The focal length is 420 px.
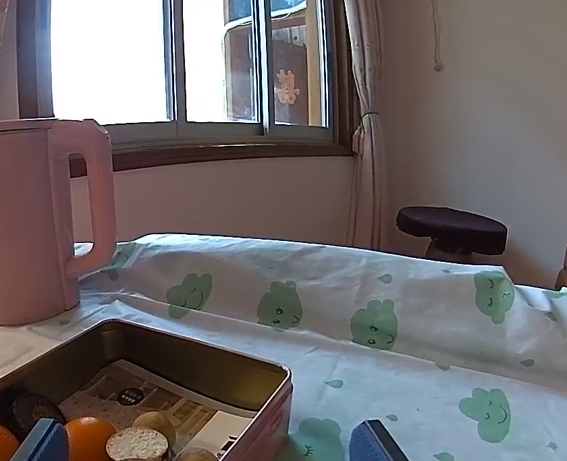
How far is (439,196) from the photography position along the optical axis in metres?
2.396

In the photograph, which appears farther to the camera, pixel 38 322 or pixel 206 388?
pixel 38 322

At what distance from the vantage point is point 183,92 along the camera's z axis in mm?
1471

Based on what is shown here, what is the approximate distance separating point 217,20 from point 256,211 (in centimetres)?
86.5

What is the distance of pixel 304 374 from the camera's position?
0.998 ft

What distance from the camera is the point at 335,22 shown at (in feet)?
7.199

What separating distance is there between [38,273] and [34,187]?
90 mm

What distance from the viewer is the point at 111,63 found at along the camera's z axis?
4.109 ft

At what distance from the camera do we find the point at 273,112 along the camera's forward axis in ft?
6.187

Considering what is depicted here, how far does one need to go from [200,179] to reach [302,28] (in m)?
1.221

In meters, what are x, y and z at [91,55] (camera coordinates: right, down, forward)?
(-0.594, -0.611, 1.186)

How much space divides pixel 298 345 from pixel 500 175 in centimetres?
226.1

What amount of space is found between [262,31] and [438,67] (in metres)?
1.135

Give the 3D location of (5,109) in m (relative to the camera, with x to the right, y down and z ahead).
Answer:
(-0.702, -0.359, 0.884)

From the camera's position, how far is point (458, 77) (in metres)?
2.217

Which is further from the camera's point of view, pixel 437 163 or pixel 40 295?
pixel 437 163

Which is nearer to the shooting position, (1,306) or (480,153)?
(1,306)

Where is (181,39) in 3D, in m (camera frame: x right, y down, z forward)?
(-0.346, -0.743, 1.431)

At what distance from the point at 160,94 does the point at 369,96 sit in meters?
1.237

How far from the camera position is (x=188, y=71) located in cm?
152.8

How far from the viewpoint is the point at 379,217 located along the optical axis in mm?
2384

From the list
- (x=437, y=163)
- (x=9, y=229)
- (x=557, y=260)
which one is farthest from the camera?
(x=437, y=163)

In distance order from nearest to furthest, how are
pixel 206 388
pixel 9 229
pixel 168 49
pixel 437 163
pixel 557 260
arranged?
pixel 206 388 < pixel 9 229 < pixel 168 49 < pixel 557 260 < pixel 437 163
